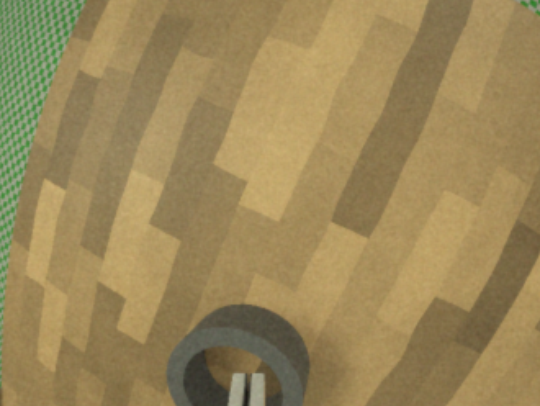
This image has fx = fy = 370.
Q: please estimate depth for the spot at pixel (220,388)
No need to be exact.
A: Looks like 29 cm.
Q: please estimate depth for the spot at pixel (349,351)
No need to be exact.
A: Looks like 26 cm.
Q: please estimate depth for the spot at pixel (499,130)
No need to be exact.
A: Looks like 23 cm.
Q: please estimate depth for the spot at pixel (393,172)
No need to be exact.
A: Looks like 25 cm.
